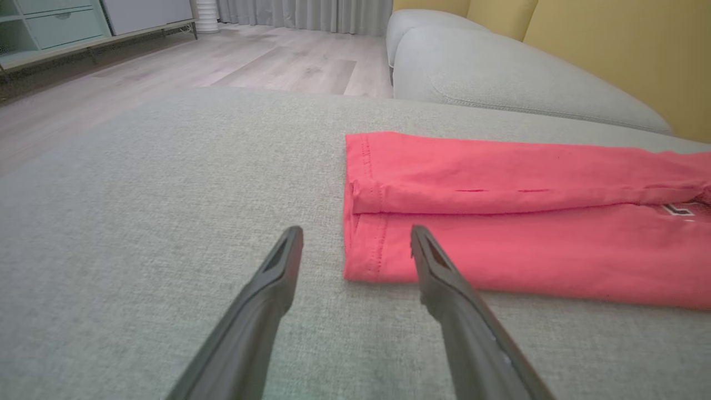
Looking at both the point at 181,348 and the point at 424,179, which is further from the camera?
the point at 424,179

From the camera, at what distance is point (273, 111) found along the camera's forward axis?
303 mm

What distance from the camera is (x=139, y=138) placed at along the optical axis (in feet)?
0.82

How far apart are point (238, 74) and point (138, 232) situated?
70.90 inches

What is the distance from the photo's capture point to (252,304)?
70 mm

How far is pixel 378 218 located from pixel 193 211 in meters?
0.12

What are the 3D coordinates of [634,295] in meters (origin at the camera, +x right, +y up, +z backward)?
(0.145, -0.043, -0.135)

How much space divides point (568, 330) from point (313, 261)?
0.13 metres

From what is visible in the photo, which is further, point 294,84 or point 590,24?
point 294,84

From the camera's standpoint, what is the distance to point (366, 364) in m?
0.12

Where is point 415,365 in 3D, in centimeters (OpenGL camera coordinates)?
(2.6, -6.7, -11.7)

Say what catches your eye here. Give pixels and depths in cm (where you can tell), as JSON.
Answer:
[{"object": "wooden floor", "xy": [222, 61], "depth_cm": 181.6}, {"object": "low cabinet", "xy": [50, 28]}, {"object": "yellow backrest", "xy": [611, 50], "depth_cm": 78.0}]

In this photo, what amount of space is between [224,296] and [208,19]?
10.889ft

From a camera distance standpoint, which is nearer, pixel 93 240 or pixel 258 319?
pixel 258 319

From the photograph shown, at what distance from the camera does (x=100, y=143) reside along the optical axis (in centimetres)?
24.6

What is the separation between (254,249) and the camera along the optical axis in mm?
154

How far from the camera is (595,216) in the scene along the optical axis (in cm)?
17.5

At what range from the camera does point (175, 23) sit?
6.743ft
